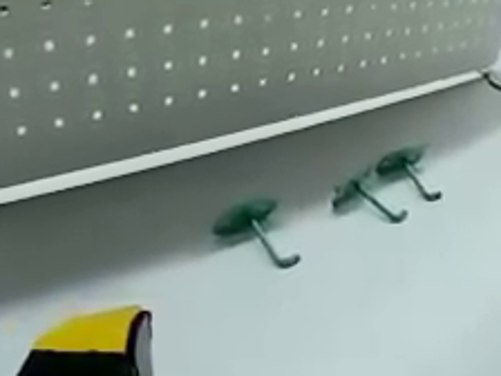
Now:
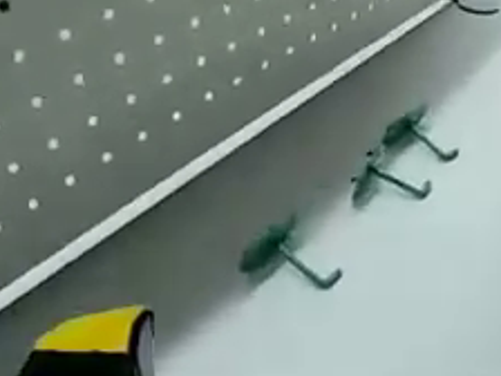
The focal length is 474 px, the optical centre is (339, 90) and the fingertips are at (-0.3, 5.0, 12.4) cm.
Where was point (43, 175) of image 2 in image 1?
[38, 110]
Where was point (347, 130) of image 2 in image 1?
[342, 153]
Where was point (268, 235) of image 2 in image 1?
[247, 210]
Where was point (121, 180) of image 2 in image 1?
[105, 140]
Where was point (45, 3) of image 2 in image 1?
out of view
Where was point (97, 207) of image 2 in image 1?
[79, 156]
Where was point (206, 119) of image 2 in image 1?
[194, 113]
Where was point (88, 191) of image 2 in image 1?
[74, 138]
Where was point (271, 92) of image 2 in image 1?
[268, 109]
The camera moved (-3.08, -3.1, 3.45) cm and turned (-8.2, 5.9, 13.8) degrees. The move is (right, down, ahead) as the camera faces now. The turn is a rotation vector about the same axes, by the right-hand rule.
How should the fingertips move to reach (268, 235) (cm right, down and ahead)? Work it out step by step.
Same point in image 1: (247, 210)
Lens distortion: small
Without the rotation = (247, 210) rotated by (8.2, -5.9, -13.8) degrees = (222, 166)
Parallax in y = 166 - 235 = -69 px
Pixels from centre = 166 - 90 = 76 px
Depth = (focal length × move down - pixels from centre × move ahead) / parallax = (474 × (-3.1) - 76 × 3.45) / (-69) = (-1469.4 - 262.2) / (-69) = -1731.6 / (-69) = 25.1 cm
Right of the camera ≈ -3.9 cm
Down from the camera ≈ 8.0 cm
From the fingertips = (right, down, depth) - fingertips = (-3.9, 8.0, 25.1) - (-0.3, 5.0, 12.4) = (-3.6, 3.0, 12.7) cm
Between the fingers? no
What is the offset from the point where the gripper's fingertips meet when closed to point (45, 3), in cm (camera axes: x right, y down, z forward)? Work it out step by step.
Same point in image 1: out of view, so can't triangulate
Depth by eye ≈ 18.8 cm
Right of the camera ≈ -13.7 cm
Down from the camera ≈ -4.1 cm
From the fingertips = (right, down, depth) - fingertips = (-13.7, -4.1, 18.8) - (-0.3, 5.0, 12.4) = (-13.4, -9.1, 6.4) cm
Between the fingers? no
